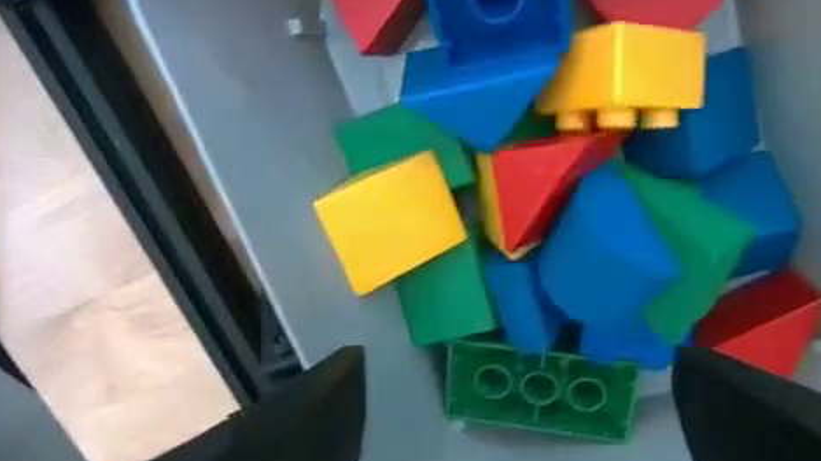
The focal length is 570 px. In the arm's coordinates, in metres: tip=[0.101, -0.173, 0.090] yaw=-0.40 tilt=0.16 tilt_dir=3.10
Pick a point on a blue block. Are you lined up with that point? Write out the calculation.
Blue block: at (606, 262)
Going straight down, the gripper lands at: (529, 256)
Offset right in the picture ≈ 0.021 m
Offset up in the picture ≈ 0.005 m
Picture right, in the arm's axes = (cos(yaw), sin(yaw)) = (cos(-0.40), sin(-0.40)) = (0.921, -0.389)
Picture up, in the arm's axes = (-sin(yaw), cos(yaw)) = (0.389, 0.921)
Move = offset right × picture right + offset up × picture up = 0.021 × (0.921, -0.389) + 0.005 × (0.389, 0.921) = (0.021, -0.004) m
Goal = tip + move = (0.101, -0.173) + (0.021, -0.004) = (0.122, -0.177) m
Length of the move = √(0.021² + (-0.004)²) = 0.021 m
Lined up (within 0.02 m)? 0.021 ≥ 0.02, so no
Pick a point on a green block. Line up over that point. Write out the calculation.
Green block: at (555, 393)
Going straight down, the gripper lands at: (529, 256)
Offset right in the picture ≈ 0.010 m
Offset up in the picture ≈ -0.048 m
Picture right, in the arm's axes = (cos(yaw), sin(yaw)) = (cos(-0.40), sin(-0.40)) = (0.921, -0.389)
Picture up, in the arm's axes = (-sin(yaw), cos(yaw)) = (0.389, 0.921)
Move = offset right × picture right + offset up × picture up = 0.010 × (0.921, -0.389) + (-0.048) × (0.389, 0.921) = (-0.009, -0.048) m
Goal = tip + move = (0.101, -0.173) + (-0.009, -0.048) = (0.092, -0.221) m
Length of the move = √((-0.009)² + (-0.048)²) = 0.049 m
Lined up before moving (within 0.02 m)? 0.049 ≥ 0.02, so no
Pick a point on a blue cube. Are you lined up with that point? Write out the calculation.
Blue cube: at (743, 188)
Going straight down, the gripper lands at: (529, 256)
Offset right in the picture ≈ 0.063 m
Offset up in the picture ≈ 0.018 m
Picture right, in the arm's axes = (cos(yaw), sin(yaw)) = (cos(-0.40), sin(-0.40)) = (0.921, -0.389)
Picture up, in the arm's axes = (-sin(yaw), cos(yaw)) = (0.389, 0.921)
Move = offset right × picture right + offset up × picture up = 0.063 × (0.921, -0.389) + 0.018 × (0.389, 0.921) = (0.065, -0.008) m
Goal = tip + move = (0.101, -0.173) + (0.065, -0.008) = (0.166, -0.181) m
Length of the move = √(0.065² + (-0.008)²) = 0.065 m
Lined up (within 0.02 m)? 0.065 ≥ 0.02, so no
